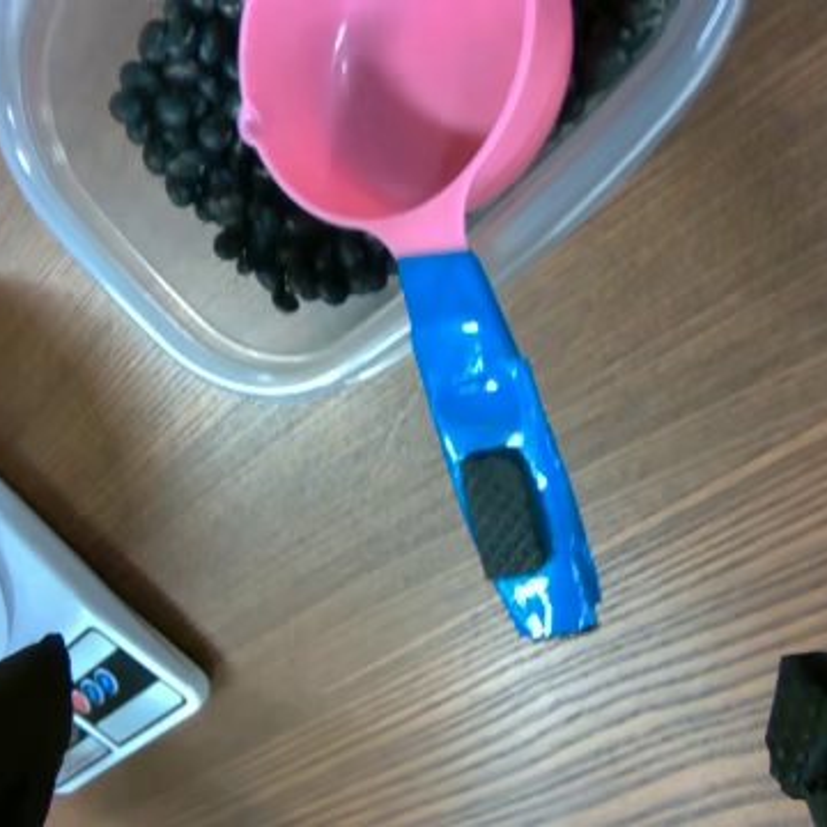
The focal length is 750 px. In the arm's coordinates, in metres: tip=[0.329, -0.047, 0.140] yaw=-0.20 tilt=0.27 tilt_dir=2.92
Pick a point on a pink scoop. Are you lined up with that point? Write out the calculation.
Pink scoop: pixel (403, 90)
Going straight down, the gripper lands at: (515, 468)
Error right in the picture ≈ -0.035 m
Error up in the picture ≈ 0.068 m
Picture right, in the arm's axes = (cos(yaw), sin(yaw)) = (cos(-0.20), sin(-0.20)) = (0.980, -0.199)
Picture up, in the arm's axes = (-sin(yaw), cos(yaw)) = (0.199, 0.980)
Move = error right · picture right + error up · picture up = -0.035 · (0.980, -0.199) + 0.068 · (0.199, 0.980) = (-0.021, 0.074) m
Goal = tip + move = (0.329, -0.047) + (-0.021, 0.074) = (0.308, 0.027) m
Distance to move = √((-0.021)² + 0.074²) = 0.077 m
Lined up (within 0.02 m)? 0.077 ≥ 0.02, so no
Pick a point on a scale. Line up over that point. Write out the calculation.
Scale: pixel (35, 596)
Going straight down, the gripper lands at: (515, 468)
Error right in the picture ≈ -0.217 m
Error up in the picture ≈ -0.134 m
Picture right, in the arm's axes = (cos(yaw), sin(yaw)) = (cos(-0.20), sin(-0.20)) = (0.980, -0.199)
Picture up, in the arm's axes = (-sin(yaw), cos(yaw)) = (0.199, 0.980)
Move = error right · picture right + error up · picture up = -0.217 · (0.980, -0.199) + (-0.134) · (0.199, 0.980) = (-0.239, -0.088) m
Goal = tip + move = (0.329, -0.047) + (-0.239, -0.088) = (0.090, -0.135) m
Distance to move = √((-0.239)² + (-0.088)²) = 0.255 m
Lined up to begin with (within 0.02 m)? 0.255 ≥ 0.02, so no
